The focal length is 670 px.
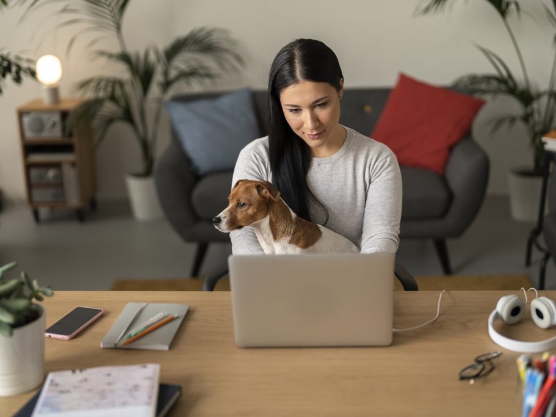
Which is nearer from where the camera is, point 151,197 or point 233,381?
point 233,381

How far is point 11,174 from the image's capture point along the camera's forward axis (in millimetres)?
4447

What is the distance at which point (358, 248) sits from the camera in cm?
181

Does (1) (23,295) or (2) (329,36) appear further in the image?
(2) (329,36)

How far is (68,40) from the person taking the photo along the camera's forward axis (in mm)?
4160

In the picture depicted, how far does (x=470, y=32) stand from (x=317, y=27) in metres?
0.93

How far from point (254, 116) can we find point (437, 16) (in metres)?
1.36

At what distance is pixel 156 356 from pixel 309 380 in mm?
314

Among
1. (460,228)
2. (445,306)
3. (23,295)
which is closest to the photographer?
(23,295)

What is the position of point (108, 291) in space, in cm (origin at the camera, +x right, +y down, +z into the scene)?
(-41, 20, 163)

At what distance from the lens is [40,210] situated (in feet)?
14.1

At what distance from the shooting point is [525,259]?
341 cm

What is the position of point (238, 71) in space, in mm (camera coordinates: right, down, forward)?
(-246, -864, 4213)

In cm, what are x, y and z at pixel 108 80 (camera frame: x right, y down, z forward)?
(-96, -72, 377)

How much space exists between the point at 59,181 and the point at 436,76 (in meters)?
2.38

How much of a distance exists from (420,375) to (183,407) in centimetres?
44

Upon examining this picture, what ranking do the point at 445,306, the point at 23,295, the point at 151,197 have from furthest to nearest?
1. the point at 151,197
2. the point at 445,306
3. the point at 23,295

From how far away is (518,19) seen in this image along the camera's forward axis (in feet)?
13.3

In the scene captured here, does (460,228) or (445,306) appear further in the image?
(460,228)

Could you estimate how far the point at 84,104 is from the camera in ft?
12.2

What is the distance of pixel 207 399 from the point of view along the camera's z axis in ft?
3.89

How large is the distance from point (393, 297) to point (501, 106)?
300 cm

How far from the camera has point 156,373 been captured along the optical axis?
46.7 inches
